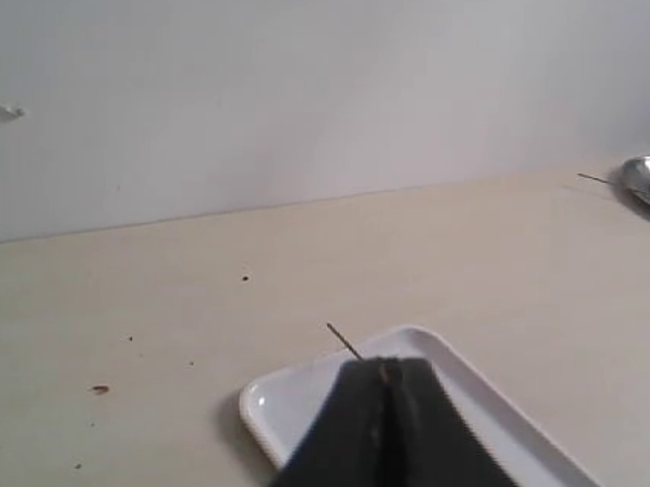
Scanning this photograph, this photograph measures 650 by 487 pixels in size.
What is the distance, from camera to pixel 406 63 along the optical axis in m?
0.77

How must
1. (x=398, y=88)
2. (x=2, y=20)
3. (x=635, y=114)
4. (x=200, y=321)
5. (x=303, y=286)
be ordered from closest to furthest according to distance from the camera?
(x=2, y=20)
(x=200, y=321)
(x=303, y=286)
(x=398, y=88)
(x=635, y=114)

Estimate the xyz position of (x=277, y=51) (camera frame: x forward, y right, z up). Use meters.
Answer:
(0.692, -0.044, 0.176)

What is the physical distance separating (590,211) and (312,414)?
50.5 centimetres

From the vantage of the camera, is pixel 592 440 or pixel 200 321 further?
pixel 200 321

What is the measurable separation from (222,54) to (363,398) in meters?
0.61

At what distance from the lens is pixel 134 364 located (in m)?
0.58

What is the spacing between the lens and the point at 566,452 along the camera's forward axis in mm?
551

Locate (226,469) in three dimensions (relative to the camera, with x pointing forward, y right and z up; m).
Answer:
(0.514, -0.064, -0.149)

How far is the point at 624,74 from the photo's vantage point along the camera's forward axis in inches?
36.77

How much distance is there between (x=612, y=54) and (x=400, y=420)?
91.0 centimetres

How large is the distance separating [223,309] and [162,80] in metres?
0.20

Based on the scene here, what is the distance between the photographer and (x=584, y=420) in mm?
600

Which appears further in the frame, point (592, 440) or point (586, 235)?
point (586, 235)

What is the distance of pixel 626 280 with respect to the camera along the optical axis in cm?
78.6

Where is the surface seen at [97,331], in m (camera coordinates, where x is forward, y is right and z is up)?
(0.606, -0.175, -0.067)

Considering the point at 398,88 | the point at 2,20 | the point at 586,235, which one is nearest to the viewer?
the point at 2,20

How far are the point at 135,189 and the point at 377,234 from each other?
244mm

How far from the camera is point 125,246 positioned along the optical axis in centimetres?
70.3

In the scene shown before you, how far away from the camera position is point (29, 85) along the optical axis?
0.61 metres

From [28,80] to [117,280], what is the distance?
176 mm

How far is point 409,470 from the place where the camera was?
3.35 inches

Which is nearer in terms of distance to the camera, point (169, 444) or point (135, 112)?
point (169, 444)
